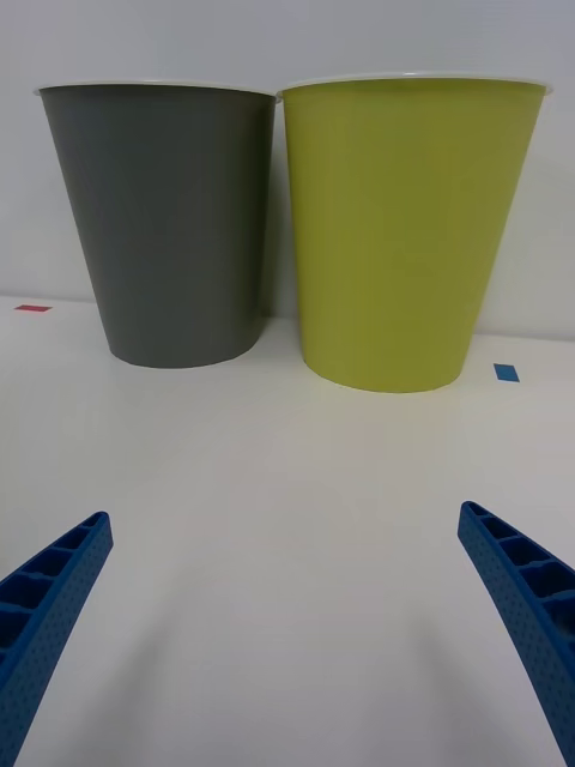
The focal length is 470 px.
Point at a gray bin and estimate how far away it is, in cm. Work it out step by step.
Position in the image: (170, 211)
Opposite edges: (148, 365), (157, 84)
Span in the image = sqrt((157 - 148)**2 + (365 - 84)**2) = 281 px
Real span ~ 22.8 cm
Depth = focal length * real span / span in the image = 470 * 22.8 / 281 = 38.1 cm
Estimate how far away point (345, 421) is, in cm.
36.2
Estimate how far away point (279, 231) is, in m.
0.526
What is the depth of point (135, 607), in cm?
21.4
